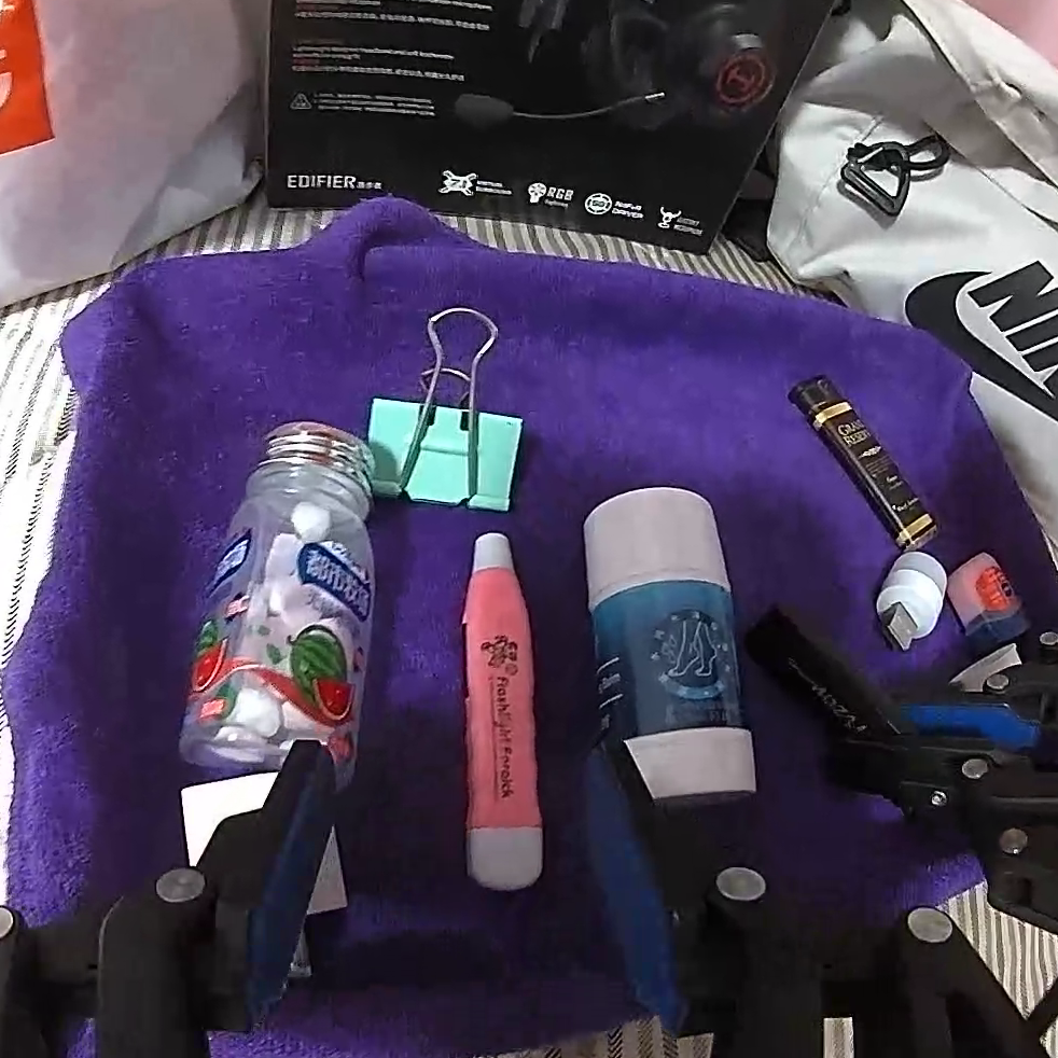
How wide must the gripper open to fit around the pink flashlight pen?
1.5 centimetres
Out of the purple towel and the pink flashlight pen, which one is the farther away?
the purple towel
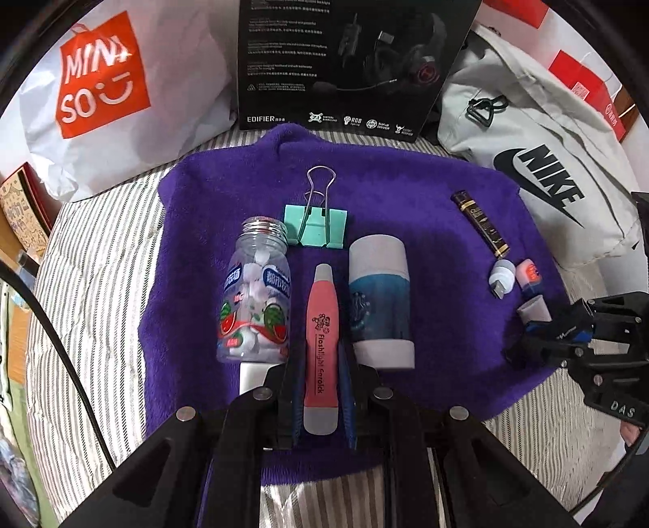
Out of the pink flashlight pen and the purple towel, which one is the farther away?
the purple towel
